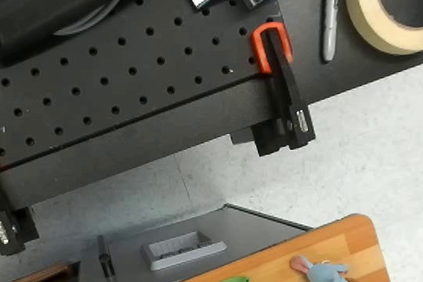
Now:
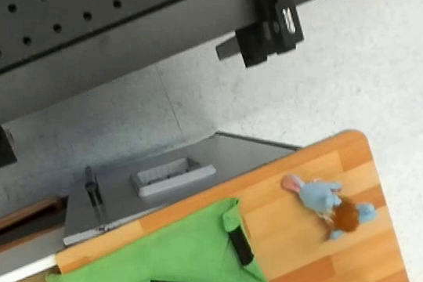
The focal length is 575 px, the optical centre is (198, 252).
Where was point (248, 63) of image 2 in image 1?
[261, 152]
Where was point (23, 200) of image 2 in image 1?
[34, 264]
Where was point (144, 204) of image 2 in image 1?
[156, 279]
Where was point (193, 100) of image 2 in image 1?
[204, 174]
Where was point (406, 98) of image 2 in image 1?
[409, 177]
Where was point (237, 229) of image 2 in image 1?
out of view
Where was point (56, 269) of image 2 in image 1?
out of view
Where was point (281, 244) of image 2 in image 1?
out of view
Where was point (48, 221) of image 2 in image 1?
out of view
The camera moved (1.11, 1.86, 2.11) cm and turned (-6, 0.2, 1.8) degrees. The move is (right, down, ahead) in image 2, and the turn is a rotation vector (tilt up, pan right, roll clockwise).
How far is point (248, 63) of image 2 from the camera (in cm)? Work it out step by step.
Same point in image 1: (261, 152)
Lens distortion: small
Without the rotation = (261, 152) rotated by (6, -0.2, -1.8) degrees = (256, 87)
Parallax in y = 87 - 63 = 24 px
Pixels from centre = 87 - 252 = -165 px
Depth = (focal length · move down - pixels from centre · move ahead) / parallax = (575 · 1.86 - (-165) · 2.11) / 24 = (1069.5 - (-348.15)) / 24 = 1417.65 / 24 = 59.1 cm
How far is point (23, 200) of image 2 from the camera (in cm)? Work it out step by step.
Same point in image 1: (34, 264)
Lens distortion: small
Without the rotation = (34, 264) rotated by (6, -0.2, -1.8) degrees = (31, 209)
Parallax in y = 209 - 200 = 9 px, too small to triangulate
Estimated depth ≈ 120.4 cm
